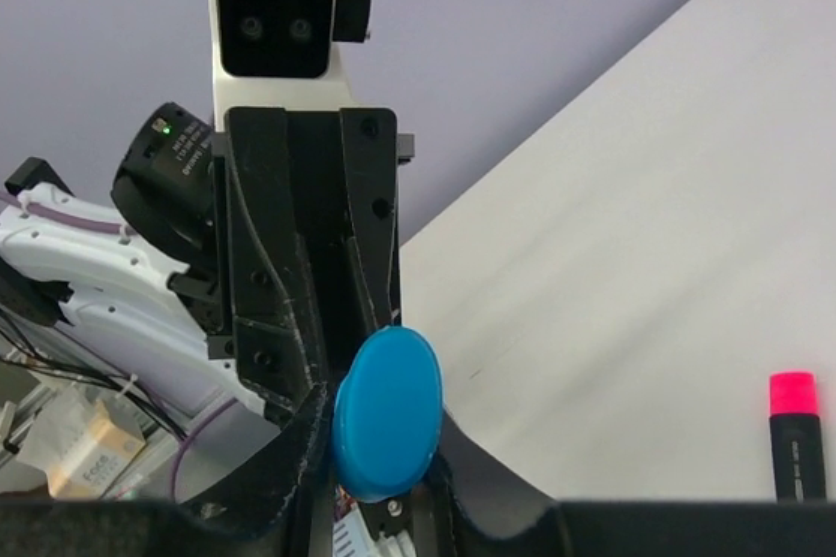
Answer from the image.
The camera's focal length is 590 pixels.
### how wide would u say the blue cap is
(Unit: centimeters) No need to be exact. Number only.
2

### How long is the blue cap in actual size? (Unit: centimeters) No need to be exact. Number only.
3

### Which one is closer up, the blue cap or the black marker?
blue cap

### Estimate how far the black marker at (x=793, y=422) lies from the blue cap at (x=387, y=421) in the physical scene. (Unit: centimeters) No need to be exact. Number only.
39

